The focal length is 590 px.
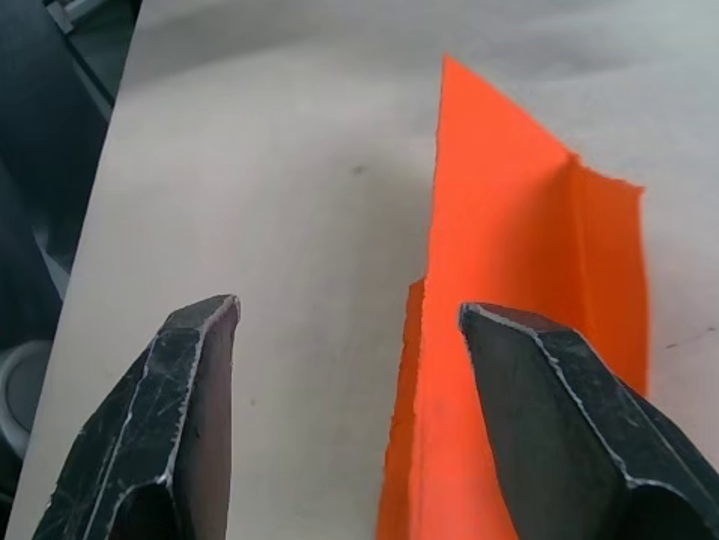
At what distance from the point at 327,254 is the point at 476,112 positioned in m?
0.065

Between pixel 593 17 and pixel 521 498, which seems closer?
pixel 521 498

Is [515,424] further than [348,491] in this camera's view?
No

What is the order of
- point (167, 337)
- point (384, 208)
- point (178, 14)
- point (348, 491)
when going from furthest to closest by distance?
1. point (178, 14)
2. point (384, 208)
3. point (348, 491)
4. point (167, 337)

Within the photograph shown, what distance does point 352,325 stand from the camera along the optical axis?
0.580 feet

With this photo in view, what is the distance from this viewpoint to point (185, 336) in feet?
0.248

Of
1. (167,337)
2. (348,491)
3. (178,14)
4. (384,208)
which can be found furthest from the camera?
(178,14)

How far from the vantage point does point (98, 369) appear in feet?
0.605

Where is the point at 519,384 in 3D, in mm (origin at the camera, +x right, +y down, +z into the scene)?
(22, 15, 82)

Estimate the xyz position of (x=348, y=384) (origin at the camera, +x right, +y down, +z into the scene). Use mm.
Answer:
(-3, 32, 167)

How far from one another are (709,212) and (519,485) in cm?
12.2

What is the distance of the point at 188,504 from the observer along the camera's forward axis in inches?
2.49

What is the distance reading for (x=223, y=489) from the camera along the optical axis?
0.260ft

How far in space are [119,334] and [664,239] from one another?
0.167 m

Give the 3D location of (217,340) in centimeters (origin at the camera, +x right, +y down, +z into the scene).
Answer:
(-2.0, 1.0, 8.1)

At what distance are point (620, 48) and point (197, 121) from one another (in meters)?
0.166

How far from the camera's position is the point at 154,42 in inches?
11.34

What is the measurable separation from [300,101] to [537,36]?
94mm

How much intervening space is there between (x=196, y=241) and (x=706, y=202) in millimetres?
160

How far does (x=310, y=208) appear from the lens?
8.11 inches

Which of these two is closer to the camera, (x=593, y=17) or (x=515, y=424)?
(x=515, y=424)

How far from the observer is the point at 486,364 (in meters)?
0.095

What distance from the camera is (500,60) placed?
21.9 cm
